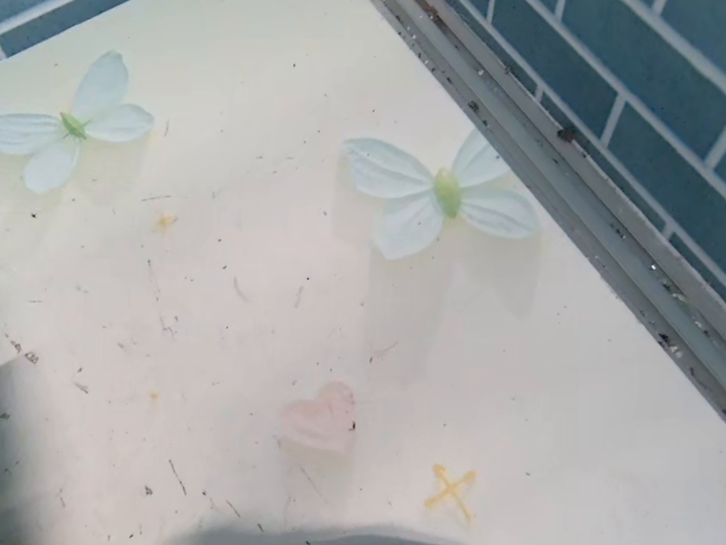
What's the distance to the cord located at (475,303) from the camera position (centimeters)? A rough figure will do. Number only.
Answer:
not found
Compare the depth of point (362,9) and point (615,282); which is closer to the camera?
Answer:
point (615,282)
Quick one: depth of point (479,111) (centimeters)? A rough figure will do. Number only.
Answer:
38
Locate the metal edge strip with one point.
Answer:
(703,342)
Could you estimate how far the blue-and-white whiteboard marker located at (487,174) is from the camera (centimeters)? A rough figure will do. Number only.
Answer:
no blue-and-white whiteboard marker visible
